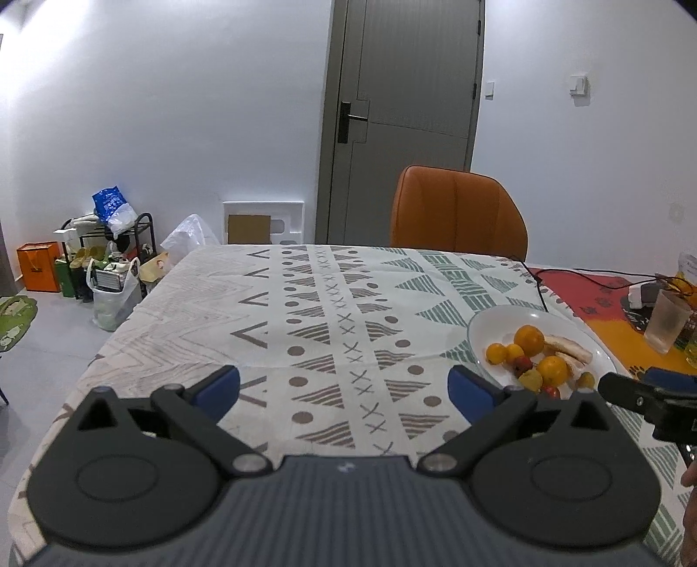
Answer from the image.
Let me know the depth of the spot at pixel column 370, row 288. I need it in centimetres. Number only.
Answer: 48.6
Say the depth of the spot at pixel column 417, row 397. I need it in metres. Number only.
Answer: 0.299
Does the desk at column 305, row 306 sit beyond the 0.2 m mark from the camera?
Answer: Yes
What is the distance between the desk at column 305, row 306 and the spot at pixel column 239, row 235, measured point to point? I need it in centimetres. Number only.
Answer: 145.1
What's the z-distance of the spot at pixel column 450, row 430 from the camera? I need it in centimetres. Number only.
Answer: 26.1
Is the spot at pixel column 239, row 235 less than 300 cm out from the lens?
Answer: Yes
